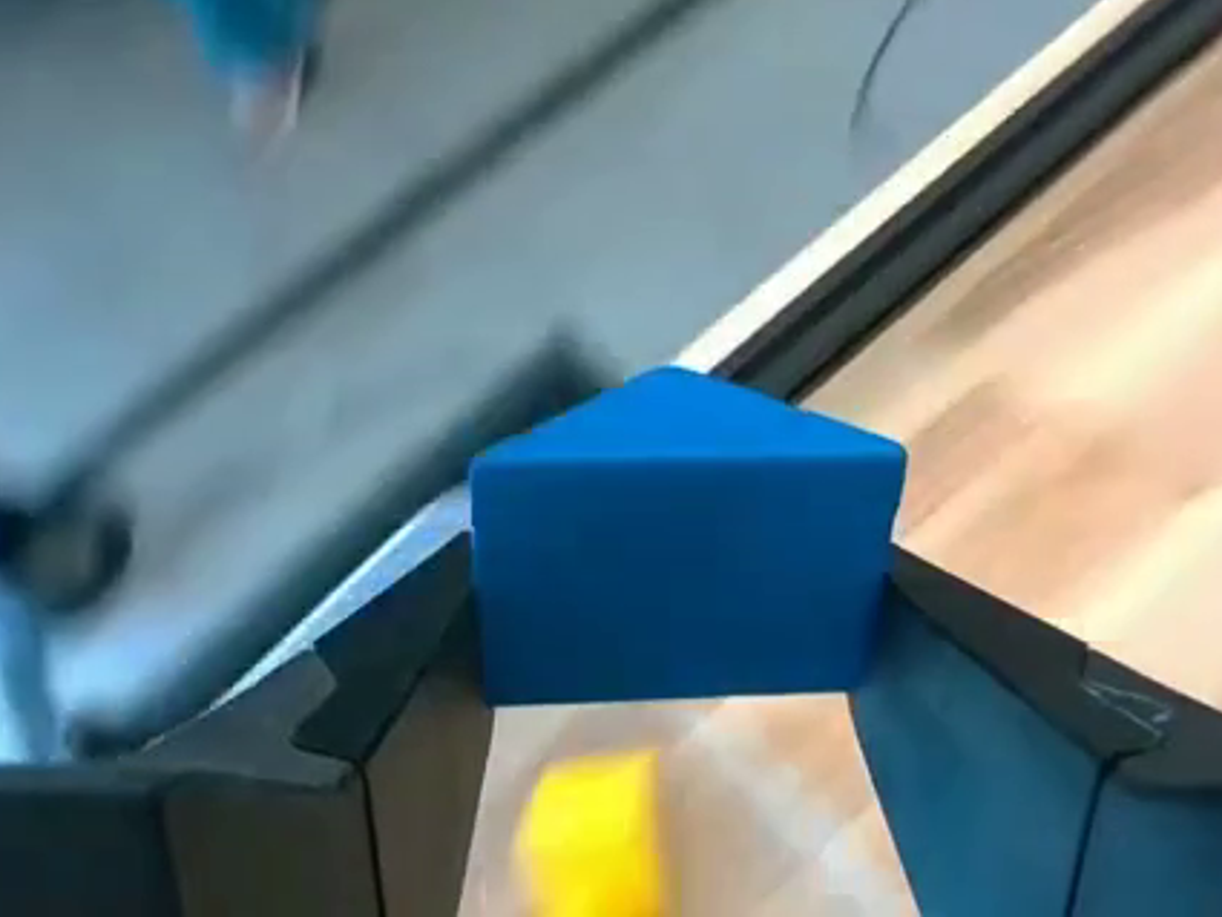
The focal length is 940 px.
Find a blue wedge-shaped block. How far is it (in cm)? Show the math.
Pixel: (688, 510)
Edges: (476, 540), (890, 525)
Span in pixels = √((890 - 476)² + (540 - 525)²) = 414 px
Physical span ≈ 3.9 cm
Depth = focal length · physical span / span in pixels = 940 · 3.9 / 414 = 8.9 cm
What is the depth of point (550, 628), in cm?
9.2
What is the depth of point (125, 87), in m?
2.067
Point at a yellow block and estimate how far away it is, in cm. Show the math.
Pixel: (587, 843)
Edges: (518, 835), (657, 835)
Span in pixels = 657 - 518 = 139 px
Physical span ≈ 3.6 cm
Depth = focal length · physical span / span in pixels = 940 · 3.6 / 139 = 24.3 cm
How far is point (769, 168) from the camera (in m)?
1.454
